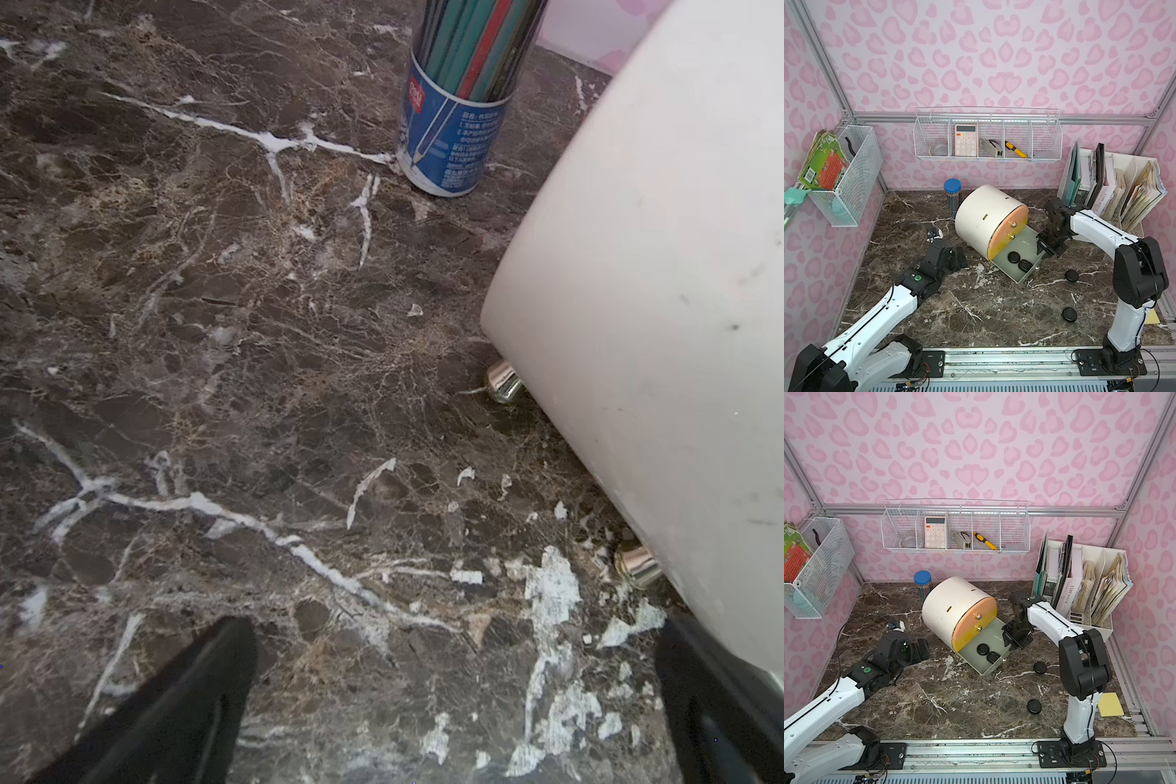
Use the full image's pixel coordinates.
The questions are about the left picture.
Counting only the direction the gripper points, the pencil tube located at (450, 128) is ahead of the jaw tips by 24 centimetres.
